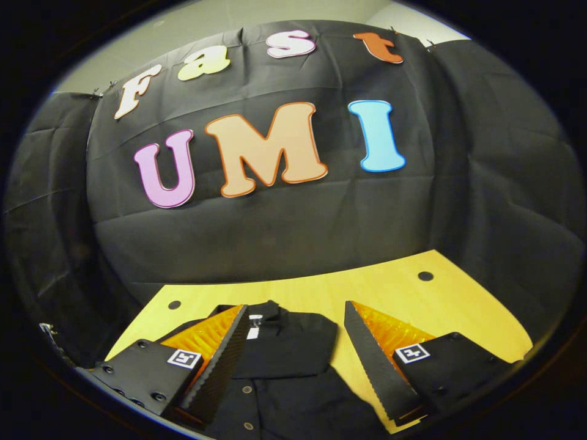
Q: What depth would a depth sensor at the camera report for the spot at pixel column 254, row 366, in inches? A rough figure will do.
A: 11 inches.
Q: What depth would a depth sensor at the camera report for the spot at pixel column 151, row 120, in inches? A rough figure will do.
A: 22 inches.
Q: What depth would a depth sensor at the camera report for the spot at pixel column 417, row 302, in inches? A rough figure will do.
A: 16 inches.
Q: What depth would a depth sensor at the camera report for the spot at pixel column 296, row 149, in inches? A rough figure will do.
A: 24 inches.
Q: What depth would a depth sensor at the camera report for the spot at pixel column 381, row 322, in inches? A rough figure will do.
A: 4 inches.
